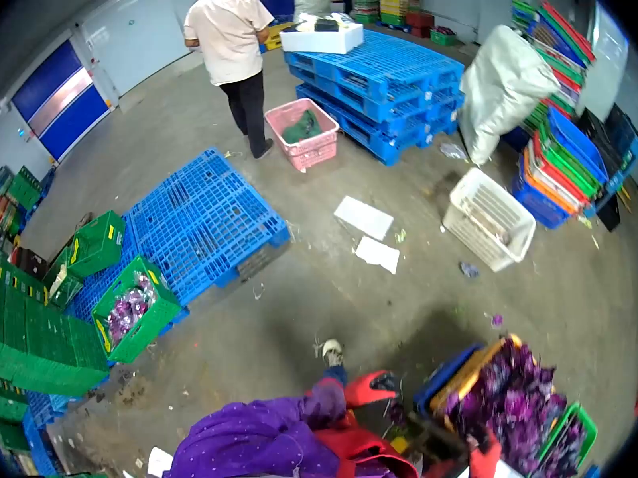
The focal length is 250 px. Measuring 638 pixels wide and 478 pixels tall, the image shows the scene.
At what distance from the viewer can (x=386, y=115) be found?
128.0 cm

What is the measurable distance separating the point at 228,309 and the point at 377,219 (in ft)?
3.39

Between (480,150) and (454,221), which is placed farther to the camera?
(480,150)

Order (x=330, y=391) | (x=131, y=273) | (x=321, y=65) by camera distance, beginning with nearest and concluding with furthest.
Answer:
(x=330, y=391) < (x=131, y=273) < (x=321, y=65)

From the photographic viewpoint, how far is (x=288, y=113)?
175.6 cm

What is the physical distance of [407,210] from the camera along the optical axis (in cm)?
150.5

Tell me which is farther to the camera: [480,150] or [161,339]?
[480,150]

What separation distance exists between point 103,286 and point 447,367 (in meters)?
2.18

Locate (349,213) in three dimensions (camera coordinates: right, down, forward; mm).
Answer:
(189, -159, 1529)

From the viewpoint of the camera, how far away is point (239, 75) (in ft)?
3.85

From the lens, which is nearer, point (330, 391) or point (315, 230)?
point (330, 391)

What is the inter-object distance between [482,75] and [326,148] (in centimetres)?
135.8

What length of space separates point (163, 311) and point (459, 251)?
173.3 cm

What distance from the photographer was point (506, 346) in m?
0.61

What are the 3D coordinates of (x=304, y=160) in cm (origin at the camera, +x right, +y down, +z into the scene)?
(-10.1, -54.5, 165.4)

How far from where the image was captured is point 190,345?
1.21 meters

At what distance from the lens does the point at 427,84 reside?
3.946ft

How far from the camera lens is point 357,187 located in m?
1.63

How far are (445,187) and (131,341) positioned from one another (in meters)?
2.22

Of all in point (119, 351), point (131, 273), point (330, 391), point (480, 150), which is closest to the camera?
point (330, 391)

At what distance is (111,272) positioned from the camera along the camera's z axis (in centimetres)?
127.1

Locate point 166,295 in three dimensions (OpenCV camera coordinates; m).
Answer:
(-0.821, 0.304, 1.114)

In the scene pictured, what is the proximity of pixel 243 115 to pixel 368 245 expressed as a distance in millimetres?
1273
